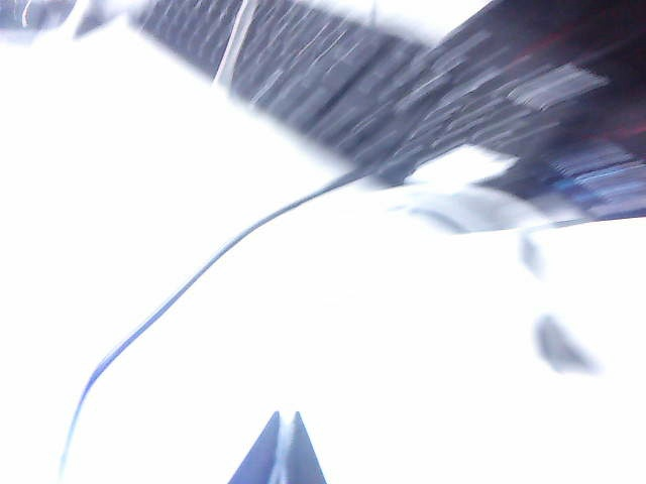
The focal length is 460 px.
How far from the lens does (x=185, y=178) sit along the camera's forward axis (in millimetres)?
384

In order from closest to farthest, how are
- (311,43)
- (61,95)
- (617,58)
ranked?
(617,58) < (311,43) < (61,95)

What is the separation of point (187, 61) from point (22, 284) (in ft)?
0.85

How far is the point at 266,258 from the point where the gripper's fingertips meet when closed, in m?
0.24

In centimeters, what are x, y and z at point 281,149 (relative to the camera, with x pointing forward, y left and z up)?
(38.3, 4.0, 7.6)

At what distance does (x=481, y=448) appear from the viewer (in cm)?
23.4

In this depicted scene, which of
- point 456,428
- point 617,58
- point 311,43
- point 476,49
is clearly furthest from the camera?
point 311,43

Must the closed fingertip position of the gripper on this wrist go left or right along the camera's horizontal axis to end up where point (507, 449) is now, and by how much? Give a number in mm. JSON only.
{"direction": "right", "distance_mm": 98}

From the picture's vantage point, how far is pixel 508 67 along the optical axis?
1.102 ft

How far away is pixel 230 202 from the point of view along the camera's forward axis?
0.36m

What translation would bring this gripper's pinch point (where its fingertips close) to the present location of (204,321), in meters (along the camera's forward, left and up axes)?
(0.216, 0.075, -0.018)

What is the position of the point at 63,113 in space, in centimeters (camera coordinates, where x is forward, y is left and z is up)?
(46.3, 26.6, 12.8)

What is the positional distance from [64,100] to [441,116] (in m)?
0.38

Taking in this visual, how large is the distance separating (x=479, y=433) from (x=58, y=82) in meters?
0.52

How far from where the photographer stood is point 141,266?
34.4cm

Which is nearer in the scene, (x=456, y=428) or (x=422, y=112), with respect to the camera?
(x=456, y=428)

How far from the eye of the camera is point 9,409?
0.30m

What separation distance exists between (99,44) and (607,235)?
527mm

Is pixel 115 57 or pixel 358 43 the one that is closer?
pixel 358 43

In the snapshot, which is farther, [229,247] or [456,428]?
[229,247]

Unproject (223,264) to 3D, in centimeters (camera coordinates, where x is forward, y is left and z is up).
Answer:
(33.2, 7.6, -1.8)

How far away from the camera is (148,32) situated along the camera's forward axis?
19.76 inches

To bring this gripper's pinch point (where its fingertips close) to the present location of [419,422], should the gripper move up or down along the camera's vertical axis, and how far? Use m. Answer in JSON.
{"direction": "down", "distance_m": 0.058}

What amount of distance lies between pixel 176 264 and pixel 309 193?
0.370 feet

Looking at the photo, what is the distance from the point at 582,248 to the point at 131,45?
0.48 metres

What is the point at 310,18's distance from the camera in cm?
41.6

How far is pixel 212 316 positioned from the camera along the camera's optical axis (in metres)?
0.31
